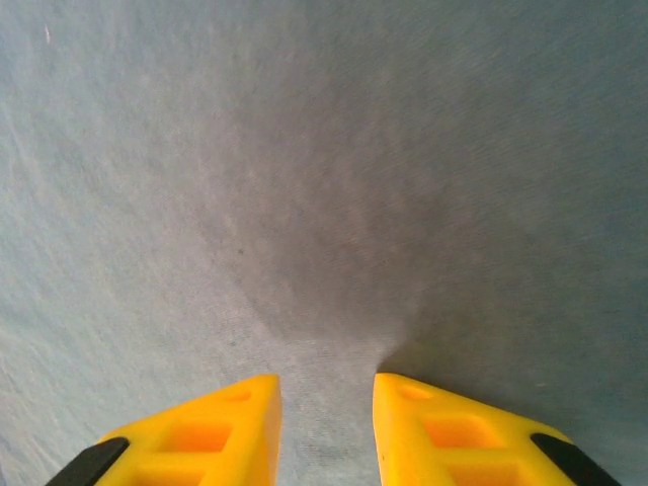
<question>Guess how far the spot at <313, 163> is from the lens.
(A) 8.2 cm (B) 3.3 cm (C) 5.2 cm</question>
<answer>(A) 8.2 cm</answer>
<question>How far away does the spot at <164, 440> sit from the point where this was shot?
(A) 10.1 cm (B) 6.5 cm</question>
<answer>(B) 6.5 cm</answer>
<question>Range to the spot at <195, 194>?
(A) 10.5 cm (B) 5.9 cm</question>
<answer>(A) 10.5 cm</answer>
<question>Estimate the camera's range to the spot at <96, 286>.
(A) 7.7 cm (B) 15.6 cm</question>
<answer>(B) 15.6 cm</answer>
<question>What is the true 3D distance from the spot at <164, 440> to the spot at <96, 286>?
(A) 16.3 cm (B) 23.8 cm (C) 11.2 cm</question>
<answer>(C) 11.2 cm</answer>
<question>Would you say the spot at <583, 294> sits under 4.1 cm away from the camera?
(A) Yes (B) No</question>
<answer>(B) No</answer>
